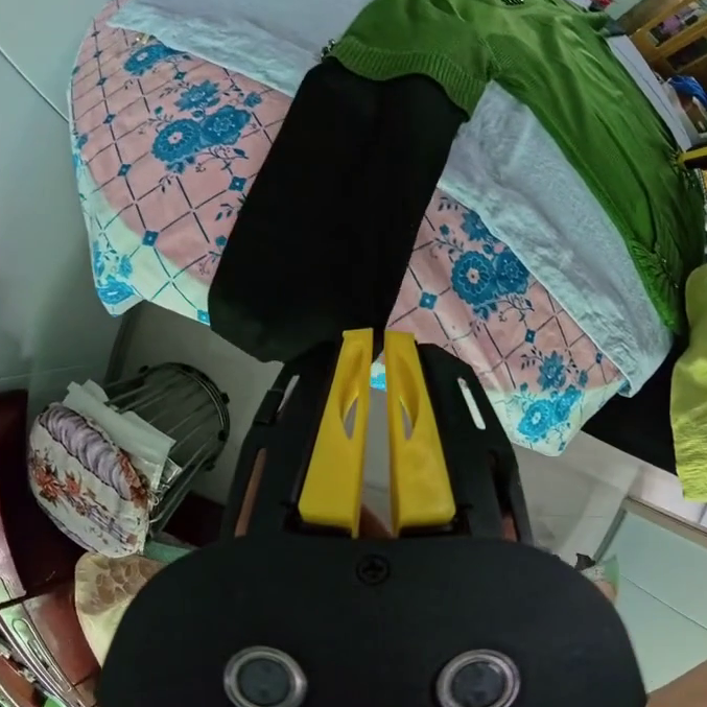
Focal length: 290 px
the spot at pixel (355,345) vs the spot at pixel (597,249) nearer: spot at pixel (355,345)
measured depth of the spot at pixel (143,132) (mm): 171
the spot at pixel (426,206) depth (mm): 198
